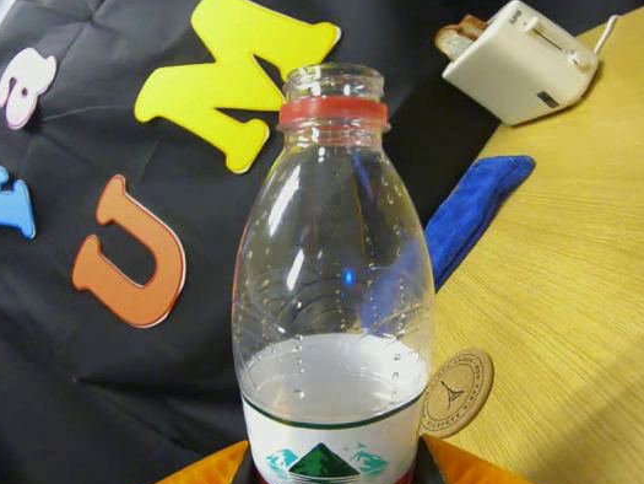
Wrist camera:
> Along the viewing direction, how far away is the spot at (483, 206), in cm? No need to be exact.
Somewhere near 48 centimeters.
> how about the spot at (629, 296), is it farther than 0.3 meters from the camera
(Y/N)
N.
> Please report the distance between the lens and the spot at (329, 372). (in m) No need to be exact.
Somewhere near 0.09 meters.
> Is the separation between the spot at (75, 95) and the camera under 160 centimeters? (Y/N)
Y.
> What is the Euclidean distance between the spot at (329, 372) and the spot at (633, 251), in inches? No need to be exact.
Roughly 10 inches.
